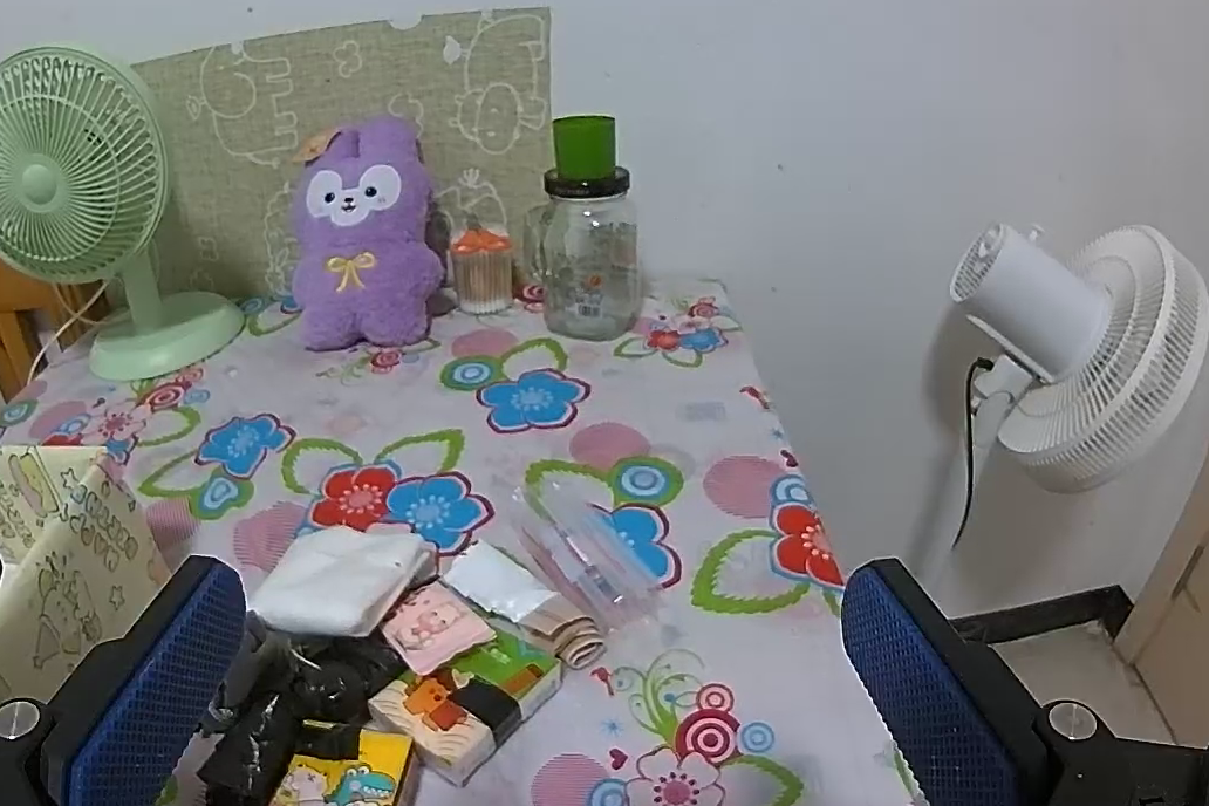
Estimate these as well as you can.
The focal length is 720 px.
7 in: is the purple plush wider than that?
No

Please determine how far apart the green fan at [62, 166] and the white fan at [1104, 335] are.
About 36.6 in, straight-line.

distance from camera to the white fan at [1104, 335]?
20.9 in from the camera.

Would you say the white soft cloth or the purple plush is farther from the camera?
The purple plush, by depth.

